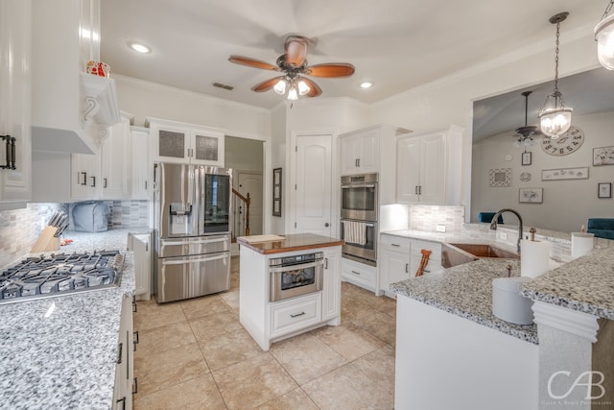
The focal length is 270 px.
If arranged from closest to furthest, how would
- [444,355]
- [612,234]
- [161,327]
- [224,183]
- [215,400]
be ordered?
1. [444,355]
2. [215,400]
3. [612,234]
4. [161,327]
5. [224,183]

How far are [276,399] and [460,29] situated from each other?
344 centimetres

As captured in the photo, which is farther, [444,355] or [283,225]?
[283,225]

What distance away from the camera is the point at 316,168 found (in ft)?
14.0

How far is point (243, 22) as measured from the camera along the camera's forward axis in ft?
8.01

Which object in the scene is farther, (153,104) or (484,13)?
(153,104)

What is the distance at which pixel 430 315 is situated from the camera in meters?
1.17

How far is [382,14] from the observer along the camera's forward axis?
7.60 ft

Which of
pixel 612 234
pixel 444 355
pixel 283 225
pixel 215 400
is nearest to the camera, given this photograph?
pixel 444 355

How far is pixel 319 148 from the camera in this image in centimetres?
424

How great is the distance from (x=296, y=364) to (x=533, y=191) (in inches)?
109

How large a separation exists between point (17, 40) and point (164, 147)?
272 centimetres

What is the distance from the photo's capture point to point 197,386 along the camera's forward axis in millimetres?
1868

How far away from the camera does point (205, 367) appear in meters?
2.08

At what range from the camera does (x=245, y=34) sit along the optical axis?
2.62 m

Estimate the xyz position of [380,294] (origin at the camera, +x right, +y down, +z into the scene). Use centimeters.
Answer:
(99, 120, 359)

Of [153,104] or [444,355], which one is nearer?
[444,355]

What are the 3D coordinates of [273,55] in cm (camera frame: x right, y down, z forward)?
(-38, -170, 304)

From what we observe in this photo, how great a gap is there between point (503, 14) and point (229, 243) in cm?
373

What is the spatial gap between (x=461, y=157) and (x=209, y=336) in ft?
11.3

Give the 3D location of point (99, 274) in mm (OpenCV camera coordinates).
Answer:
(-1138, 379, 1463)

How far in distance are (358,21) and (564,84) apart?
2.05 metres

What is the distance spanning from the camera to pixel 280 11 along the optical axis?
2.28 m
